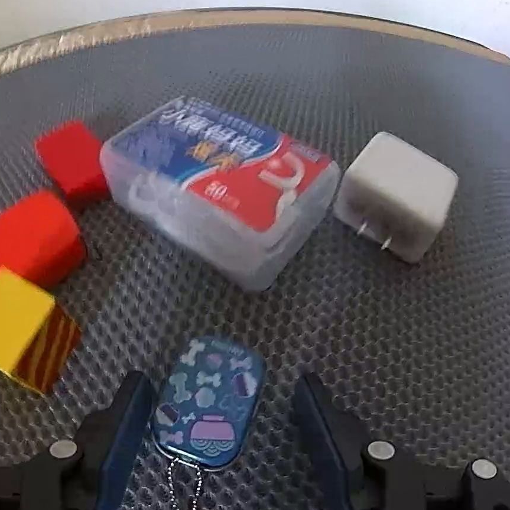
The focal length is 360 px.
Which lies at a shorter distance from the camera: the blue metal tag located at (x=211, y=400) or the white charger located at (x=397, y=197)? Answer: The blue metal tag.
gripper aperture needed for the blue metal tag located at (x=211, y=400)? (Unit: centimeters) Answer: 3.0 centimeters.
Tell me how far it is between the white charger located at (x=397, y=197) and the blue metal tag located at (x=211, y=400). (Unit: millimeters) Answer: 116 millimeters.
